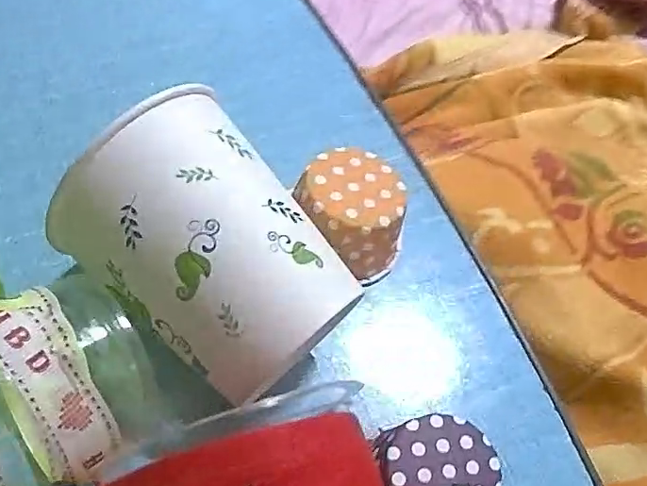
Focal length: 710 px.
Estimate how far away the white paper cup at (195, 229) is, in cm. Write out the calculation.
Actual span ≈ 8.6 cm
Edge pixels: (99, 137), (315, 343)
Span in the image = √((315 − 99)² + (343 − 137)²) = 298 px
Distance = focal length × actual span ÷ span in the image = 710 × 8.6 ÷ 298 = 20.5 cm
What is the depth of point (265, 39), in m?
0.325
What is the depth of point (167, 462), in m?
0.153
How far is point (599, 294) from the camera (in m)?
0.476
